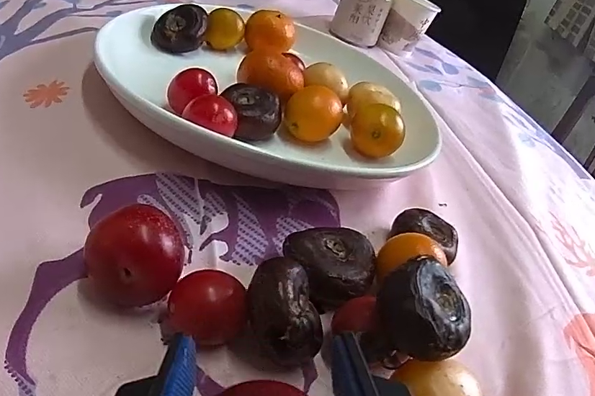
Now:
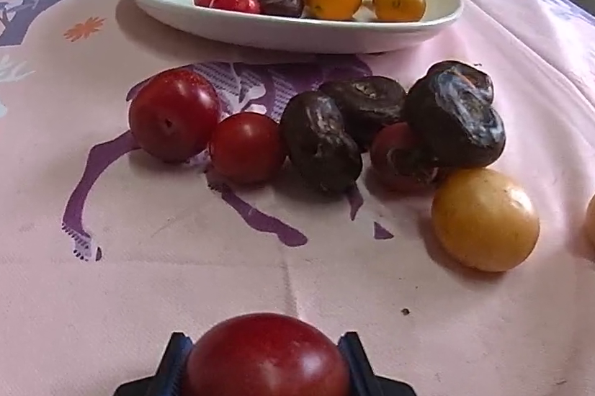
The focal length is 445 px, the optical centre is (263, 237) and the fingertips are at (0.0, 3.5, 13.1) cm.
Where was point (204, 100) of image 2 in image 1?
[167, 247]
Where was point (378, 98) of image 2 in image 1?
[347, 259]
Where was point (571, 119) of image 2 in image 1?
[526, 272]
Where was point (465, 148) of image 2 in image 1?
[432, 350]
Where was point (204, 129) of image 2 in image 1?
[164, 282]
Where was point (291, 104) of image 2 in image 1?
[262, 270]
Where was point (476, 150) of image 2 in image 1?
[441, 351]
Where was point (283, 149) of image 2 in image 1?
[246, 315]
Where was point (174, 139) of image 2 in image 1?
[131, 287]
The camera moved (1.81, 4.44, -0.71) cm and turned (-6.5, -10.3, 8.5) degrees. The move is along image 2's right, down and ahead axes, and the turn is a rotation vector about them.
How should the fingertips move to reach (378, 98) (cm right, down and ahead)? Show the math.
Match in image 1: (347, 259)
Lens distortion: too large to triangulate
Estimated depth: about 19.3 cm
Right of the camera: about 5.3 cm
Down from the camera: about -6.4 cm
From the fingertips = (right, down, depth) - fingertips = (5.3, -6.4, 19.3) - (0.0, 3.5, 13.1) = (5.3, -9.9, 6.2) cm
Would closing now pinch that exact spot? no
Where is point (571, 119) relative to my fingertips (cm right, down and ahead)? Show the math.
Match in image 1: (526, 272)
Lens distortion: too large to triangulate
Estimated depth: about 23.4 cm
Right of the camera: about 20.4 cm
Down from the camera: about -7.8 cm
From the fingertips = (right, down, depth) - fingertips = (20.4, -7.8, 23.4) - (0.0, 3.5, 13.1) = (20.4, -11.3, 10.3) cm
Would closing now pinch that exact spot? no
